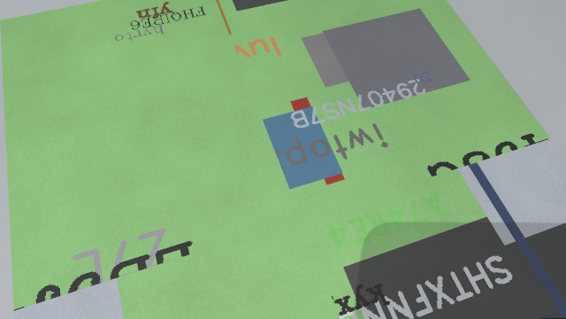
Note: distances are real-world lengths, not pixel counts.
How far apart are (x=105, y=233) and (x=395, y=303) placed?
0.270 feet

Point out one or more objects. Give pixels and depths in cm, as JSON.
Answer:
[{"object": "book", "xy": [274, 166], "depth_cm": 13.1}]

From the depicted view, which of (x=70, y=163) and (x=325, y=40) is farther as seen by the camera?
(x=325, y=40)

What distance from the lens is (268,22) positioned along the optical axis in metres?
0.161

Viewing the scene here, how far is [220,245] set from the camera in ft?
0.389

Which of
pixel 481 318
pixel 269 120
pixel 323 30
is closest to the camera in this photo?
pixel 481 318

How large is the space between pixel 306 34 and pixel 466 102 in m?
0.062

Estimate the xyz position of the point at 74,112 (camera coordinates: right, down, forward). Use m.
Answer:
(-0.068, -0.015, 0.138)

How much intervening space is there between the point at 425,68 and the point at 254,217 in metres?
0.083

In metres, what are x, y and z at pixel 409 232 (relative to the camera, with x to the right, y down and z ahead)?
(0.037, 0.021, 0.122)

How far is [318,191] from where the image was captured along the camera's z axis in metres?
0.128

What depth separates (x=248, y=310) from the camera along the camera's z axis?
0.110 metres

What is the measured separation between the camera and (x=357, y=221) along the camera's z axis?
12.3 centimetres

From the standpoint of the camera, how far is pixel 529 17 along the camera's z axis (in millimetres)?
192

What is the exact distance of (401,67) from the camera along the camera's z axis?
6.01 inches

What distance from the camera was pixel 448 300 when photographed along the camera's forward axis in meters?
0.113

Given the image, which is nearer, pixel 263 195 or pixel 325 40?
pixel 263 195

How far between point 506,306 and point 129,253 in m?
0.103
